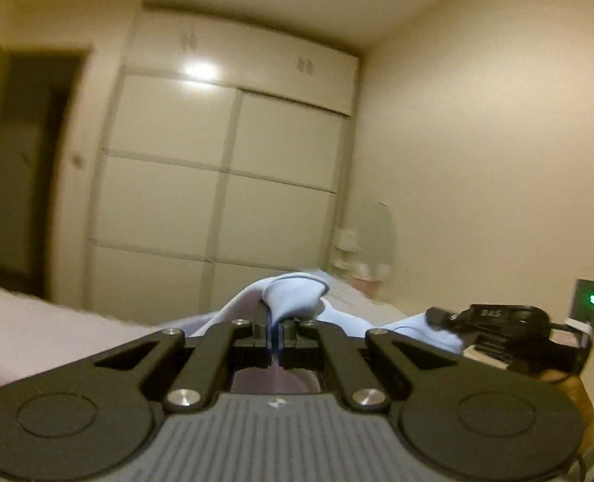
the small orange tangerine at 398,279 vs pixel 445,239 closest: no small orange tangerine in this image
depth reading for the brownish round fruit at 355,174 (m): not visible
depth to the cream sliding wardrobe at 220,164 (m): 2.04
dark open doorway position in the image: 29,172
